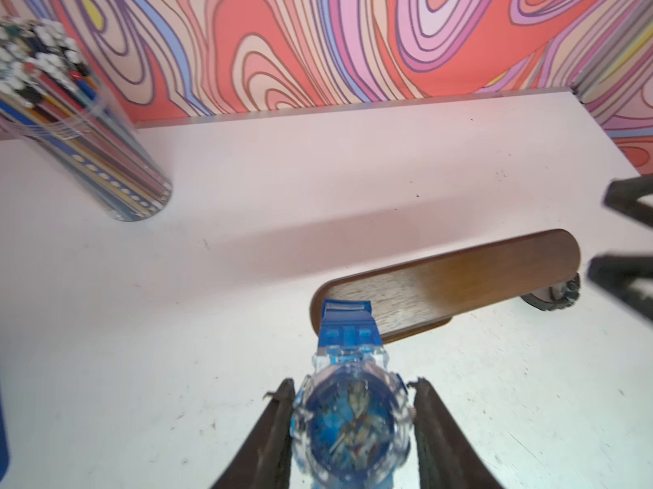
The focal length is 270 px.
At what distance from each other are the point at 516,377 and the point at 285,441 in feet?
1.225

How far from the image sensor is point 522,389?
0.320 meters

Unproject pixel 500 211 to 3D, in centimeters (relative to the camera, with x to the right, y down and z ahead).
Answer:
(29.2, -5.1, 43.1)

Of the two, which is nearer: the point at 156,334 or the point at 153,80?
the point at 156,334

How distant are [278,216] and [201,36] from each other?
0.260 metres

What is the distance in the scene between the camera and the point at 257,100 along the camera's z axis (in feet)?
1.621

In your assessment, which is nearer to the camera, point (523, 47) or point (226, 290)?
point (226, 290)

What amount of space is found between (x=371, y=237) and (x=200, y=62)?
1.164 feet

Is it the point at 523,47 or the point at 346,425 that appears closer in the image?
the point at 346,425

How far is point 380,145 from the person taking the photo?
1.554 feet

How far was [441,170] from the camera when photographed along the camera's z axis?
460 mm

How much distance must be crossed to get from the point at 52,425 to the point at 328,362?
354 millimetres

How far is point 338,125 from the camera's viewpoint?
1.594 feet

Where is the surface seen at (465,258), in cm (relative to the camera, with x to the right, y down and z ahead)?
(11.3, 1.1, 21.0)

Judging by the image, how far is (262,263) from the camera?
0.372m

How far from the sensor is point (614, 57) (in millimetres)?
547

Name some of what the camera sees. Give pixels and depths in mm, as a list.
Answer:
- watch [350,423]: 81 mm

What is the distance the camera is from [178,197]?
405mm
